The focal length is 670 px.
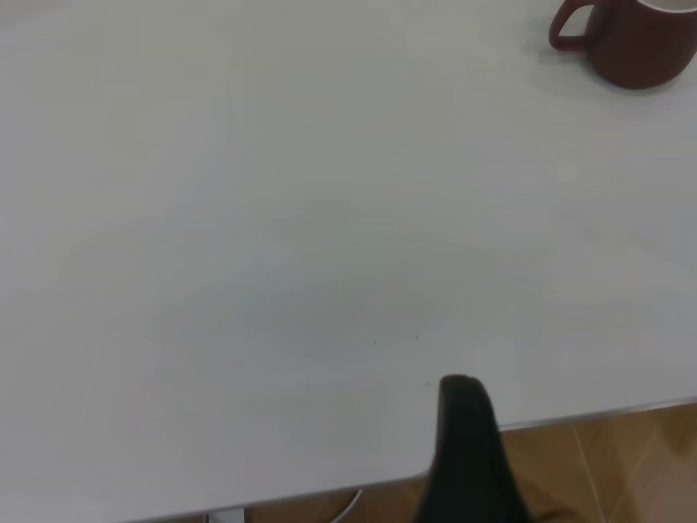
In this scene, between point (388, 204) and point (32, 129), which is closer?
point (388, 204)

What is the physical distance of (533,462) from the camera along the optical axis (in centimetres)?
135.0

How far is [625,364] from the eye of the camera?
1.586ft

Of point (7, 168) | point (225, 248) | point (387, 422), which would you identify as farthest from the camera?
point (7, 168)

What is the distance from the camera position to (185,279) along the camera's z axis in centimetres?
52.1

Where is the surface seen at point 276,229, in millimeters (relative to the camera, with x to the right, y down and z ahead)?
(-64, -32, 536)

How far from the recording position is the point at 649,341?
0.490 m

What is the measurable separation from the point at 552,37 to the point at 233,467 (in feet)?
1.424

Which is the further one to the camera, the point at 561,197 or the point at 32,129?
the point at 32,129

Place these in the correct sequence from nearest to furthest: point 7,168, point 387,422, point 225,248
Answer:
1. point 387,422
2. point 225,248
3. point 7,168

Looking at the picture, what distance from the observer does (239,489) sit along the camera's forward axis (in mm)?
456

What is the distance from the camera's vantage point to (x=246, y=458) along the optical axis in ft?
1.524

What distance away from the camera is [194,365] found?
0.492m

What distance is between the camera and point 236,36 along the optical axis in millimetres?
618

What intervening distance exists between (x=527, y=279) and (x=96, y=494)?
345 millimetres

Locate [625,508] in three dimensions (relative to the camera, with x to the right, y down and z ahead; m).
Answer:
(0.525, 0.466, 1.313)

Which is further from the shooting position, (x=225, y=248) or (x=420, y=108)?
(x=420, y=108)

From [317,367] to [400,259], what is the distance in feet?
0.351

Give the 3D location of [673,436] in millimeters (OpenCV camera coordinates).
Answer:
(640, 337, 1360)

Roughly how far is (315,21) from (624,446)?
1.104 meters

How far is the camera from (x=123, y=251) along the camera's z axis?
0.532m

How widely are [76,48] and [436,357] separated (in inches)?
17.03

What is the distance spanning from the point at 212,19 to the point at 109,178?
0.610 feet
